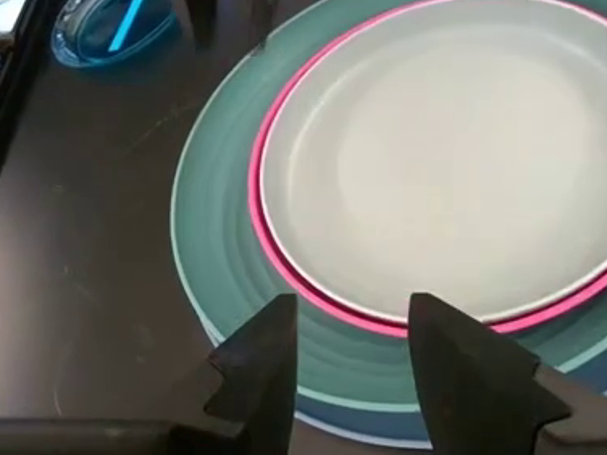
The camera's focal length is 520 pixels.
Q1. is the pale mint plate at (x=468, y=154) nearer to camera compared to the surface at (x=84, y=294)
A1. yes

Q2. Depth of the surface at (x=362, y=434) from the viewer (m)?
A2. 0.219

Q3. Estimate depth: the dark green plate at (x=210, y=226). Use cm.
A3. 27.2

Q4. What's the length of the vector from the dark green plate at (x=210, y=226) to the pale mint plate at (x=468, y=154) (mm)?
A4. 135

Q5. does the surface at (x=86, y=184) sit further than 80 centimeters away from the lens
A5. no

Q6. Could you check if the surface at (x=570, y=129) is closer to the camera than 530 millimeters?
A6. yes

